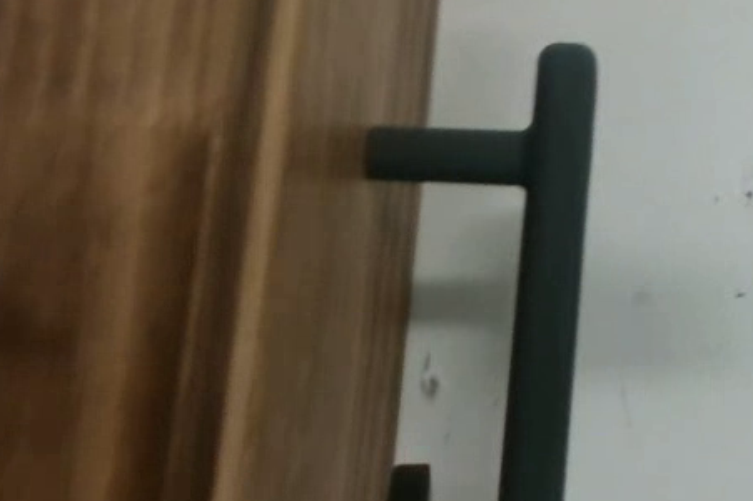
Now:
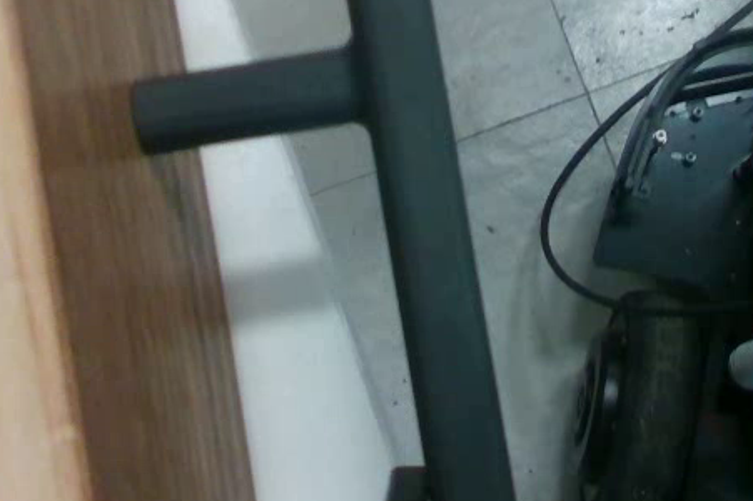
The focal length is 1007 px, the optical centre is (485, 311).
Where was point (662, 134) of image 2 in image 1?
out of view
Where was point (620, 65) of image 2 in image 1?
out of view
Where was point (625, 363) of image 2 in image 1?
out of view
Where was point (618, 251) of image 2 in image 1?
out of view
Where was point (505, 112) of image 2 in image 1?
out of view
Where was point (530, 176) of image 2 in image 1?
out of view
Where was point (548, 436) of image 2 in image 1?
out of view
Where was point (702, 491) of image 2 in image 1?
out of view
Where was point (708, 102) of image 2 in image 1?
out of view
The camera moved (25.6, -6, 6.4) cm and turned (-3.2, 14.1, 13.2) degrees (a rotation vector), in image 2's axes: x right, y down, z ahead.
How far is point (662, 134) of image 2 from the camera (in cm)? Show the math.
Match in image 1: out of view, so can't triangulate
Estimated depth ≈ 69.1 cm
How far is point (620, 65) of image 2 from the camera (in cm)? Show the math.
Match in image 1: out of view, so can't triangulate
Estimated depth ≈ 84.9 cm
